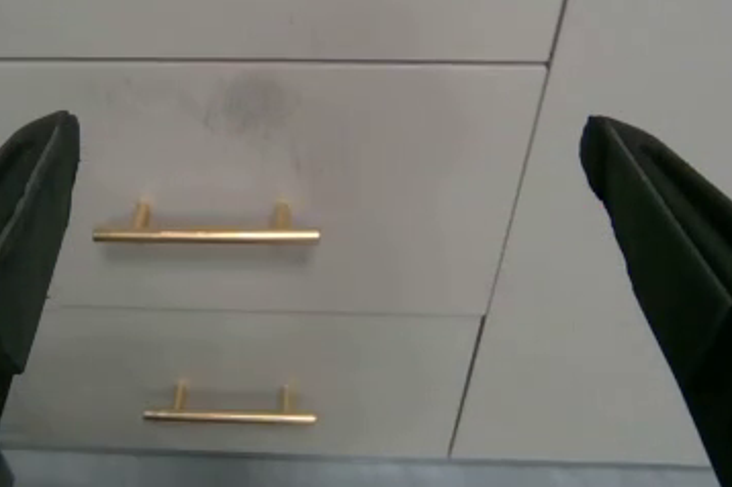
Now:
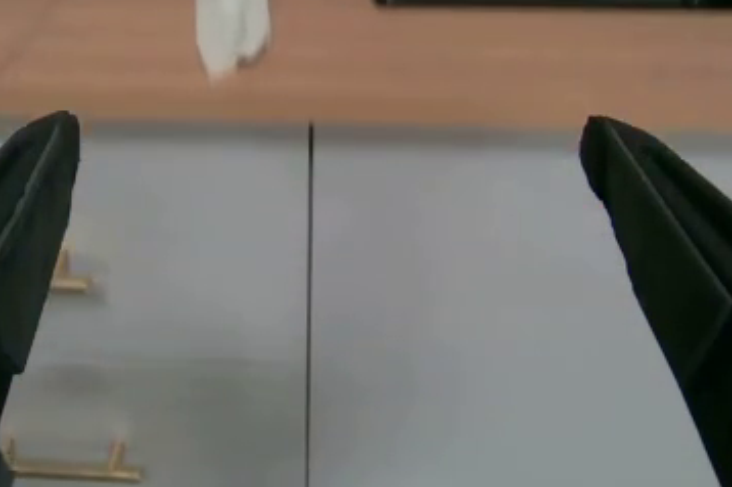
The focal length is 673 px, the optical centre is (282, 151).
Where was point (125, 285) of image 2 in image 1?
out of view
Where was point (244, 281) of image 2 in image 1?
out of view
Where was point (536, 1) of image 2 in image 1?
out of view
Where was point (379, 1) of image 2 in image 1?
out of view
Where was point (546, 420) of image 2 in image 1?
out of view
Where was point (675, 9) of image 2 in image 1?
out of view
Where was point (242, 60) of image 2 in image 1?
out of view
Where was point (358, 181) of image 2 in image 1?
out of view
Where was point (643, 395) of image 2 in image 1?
out of view
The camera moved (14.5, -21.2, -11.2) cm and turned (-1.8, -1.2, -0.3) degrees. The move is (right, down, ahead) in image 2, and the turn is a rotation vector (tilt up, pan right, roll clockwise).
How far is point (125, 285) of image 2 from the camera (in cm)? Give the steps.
In image 1: out of view, so can't triangulate
Depth by eye ≈ 47.3 cm
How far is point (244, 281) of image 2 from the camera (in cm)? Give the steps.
In image 1: out of view, so can't triangulate
Depth by eye ≈ 46.8 cm
